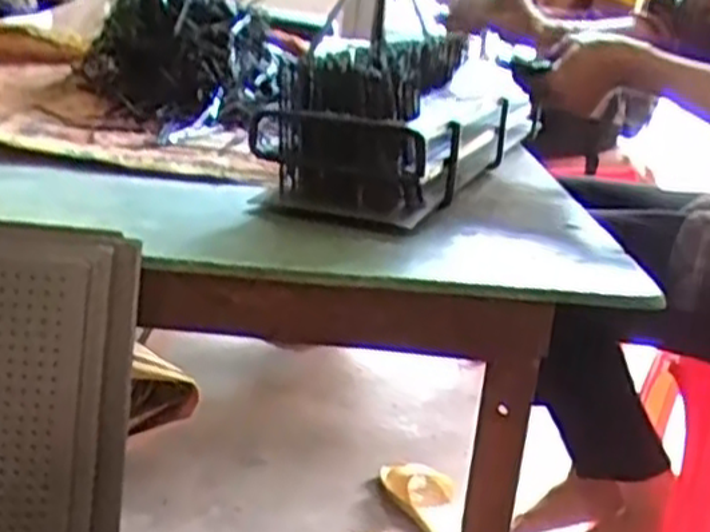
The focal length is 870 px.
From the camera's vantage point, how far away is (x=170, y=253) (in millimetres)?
611

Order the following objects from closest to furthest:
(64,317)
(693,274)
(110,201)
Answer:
(64,317), (110,201), (693,274)

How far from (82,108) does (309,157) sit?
453mm

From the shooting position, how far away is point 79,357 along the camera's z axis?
0.559 m

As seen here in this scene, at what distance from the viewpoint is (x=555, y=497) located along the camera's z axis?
119.1 cm

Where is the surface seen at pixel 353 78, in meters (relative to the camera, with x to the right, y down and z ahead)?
(-0.001, -0.155, 0.723)

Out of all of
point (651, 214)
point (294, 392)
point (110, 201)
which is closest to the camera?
point (110, 201)

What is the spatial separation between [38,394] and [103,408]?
0.047 m

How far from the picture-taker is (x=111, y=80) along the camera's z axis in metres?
1.227

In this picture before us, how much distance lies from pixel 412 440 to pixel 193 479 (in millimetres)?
433

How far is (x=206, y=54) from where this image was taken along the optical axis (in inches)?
46.71

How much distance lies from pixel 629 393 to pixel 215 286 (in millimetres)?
661

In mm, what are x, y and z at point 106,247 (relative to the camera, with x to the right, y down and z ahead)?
(-164, -12, 581)

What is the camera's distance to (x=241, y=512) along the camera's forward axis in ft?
4.296

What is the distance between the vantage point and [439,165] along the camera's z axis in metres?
0.761

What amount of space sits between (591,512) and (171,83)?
79.0cm

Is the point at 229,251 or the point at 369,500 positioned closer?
the point at 229,251

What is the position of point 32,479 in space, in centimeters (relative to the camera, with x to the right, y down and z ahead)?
(-20.0, 13.2, 55.0)

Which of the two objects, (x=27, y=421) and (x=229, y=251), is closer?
(x=27, y=421)

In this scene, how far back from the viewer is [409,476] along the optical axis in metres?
1.454

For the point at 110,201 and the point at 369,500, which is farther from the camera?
the point at 369,500

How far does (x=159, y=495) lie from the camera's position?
1.329m

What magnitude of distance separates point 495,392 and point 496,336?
0.054 metres
